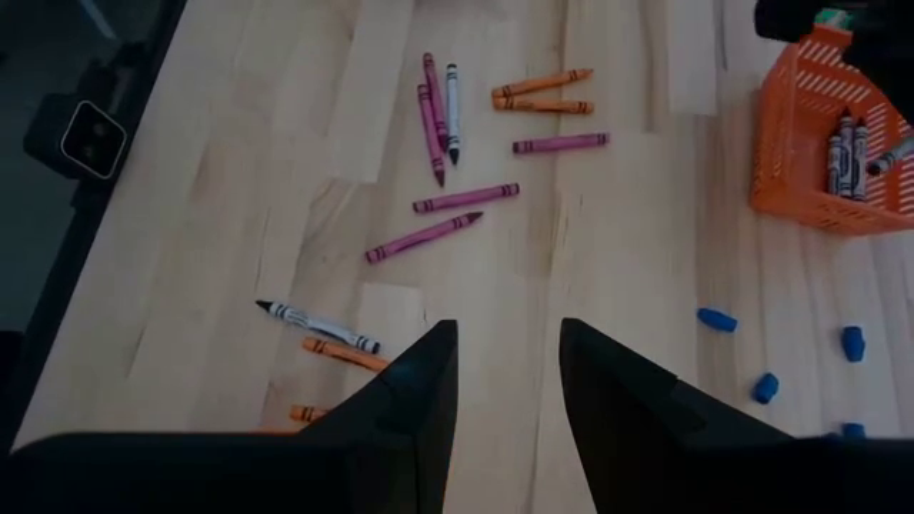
Query: From the camera's view, to catch the purple crayon located at x=509, y=190 before it topples sideways into the grey-white crayon located at x=280, y=311, put the support on its left or right side? Return JSON.
Result: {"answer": "left"}
Query: Would swinging the camera right bring the grey-white crayon located at x=280, y=311 closer to the middle of the image? Return JSON.
Result: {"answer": "no"}
Query: Rejecting the object shown higher in the frame, which of the magenta crayon located at x=461, y=222 or the grey-white crayon located at x=280, y=311 would be chosen? Return JSON.
Result: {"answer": "the grey-white crayon"}
